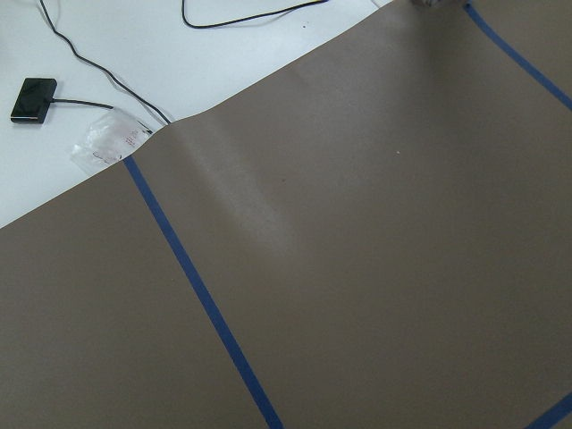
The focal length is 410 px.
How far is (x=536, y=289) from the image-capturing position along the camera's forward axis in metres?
0.352

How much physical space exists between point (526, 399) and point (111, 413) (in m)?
0.335

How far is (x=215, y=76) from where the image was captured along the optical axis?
1.920 feet

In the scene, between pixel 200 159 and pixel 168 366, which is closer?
pixel 168 366

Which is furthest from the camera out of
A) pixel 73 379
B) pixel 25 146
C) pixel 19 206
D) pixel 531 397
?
pixel 25 146

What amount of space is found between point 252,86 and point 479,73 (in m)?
0.240

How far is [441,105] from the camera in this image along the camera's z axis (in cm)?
42.4

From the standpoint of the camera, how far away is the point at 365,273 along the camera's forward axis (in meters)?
0.369

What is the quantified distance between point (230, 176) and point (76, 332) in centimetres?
20.0

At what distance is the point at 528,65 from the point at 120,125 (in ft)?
1.644

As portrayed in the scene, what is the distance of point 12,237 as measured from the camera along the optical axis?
411 mm

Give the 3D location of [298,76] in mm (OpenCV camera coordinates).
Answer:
(13, -153, 453)

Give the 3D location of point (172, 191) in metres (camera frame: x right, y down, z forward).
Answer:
(-0.114, -0.025, 0.415)

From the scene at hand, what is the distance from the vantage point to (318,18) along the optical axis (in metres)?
0.602

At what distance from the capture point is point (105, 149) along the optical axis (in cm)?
55.6

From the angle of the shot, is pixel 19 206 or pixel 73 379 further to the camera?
pixel 19 206

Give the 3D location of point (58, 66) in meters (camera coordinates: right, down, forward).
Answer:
(-0.341, -0.225, 0.621)

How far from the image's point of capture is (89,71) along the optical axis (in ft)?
2.007

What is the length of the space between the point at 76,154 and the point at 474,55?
1.654 ft

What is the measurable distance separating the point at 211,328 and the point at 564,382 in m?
0.289

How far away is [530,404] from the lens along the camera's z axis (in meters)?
0.321

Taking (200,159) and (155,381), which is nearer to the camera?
(155,381)

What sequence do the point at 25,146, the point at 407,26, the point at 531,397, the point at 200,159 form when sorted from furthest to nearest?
the point at 25,146 → the point at 407,26 → the point at 200,159 → the point at 531,397
